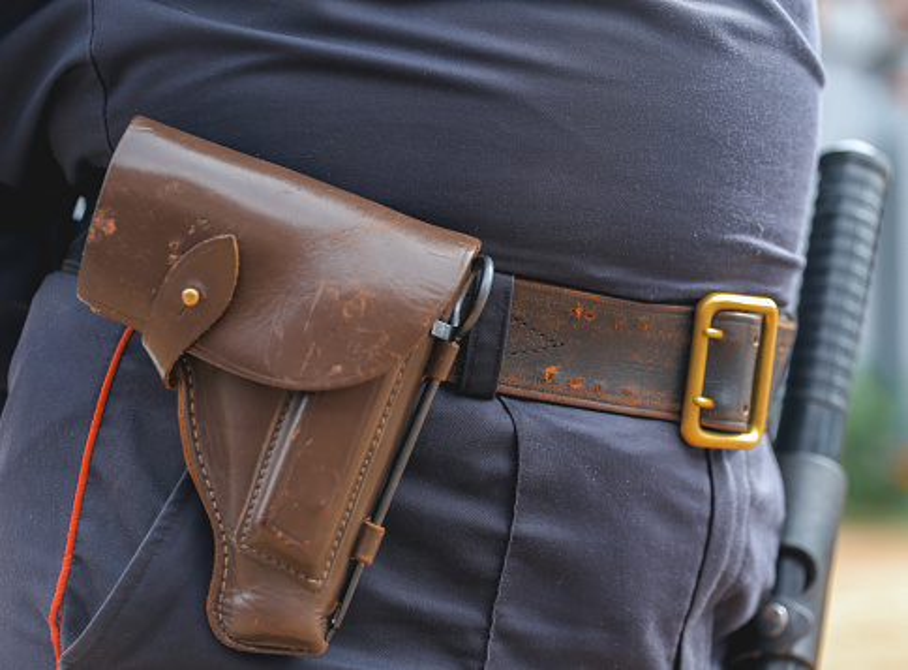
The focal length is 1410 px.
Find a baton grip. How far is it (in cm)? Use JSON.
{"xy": [833, 299], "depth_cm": 69.7}
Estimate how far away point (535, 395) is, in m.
0.530
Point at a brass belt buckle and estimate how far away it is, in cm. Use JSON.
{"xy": [698, 372], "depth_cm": 55.1}
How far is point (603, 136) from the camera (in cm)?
52.6
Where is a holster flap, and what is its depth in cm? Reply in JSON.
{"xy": [278, 265], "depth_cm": 48.6}
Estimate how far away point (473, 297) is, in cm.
50.0
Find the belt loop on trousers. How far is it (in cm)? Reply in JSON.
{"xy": [488, 342], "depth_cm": 51.6}
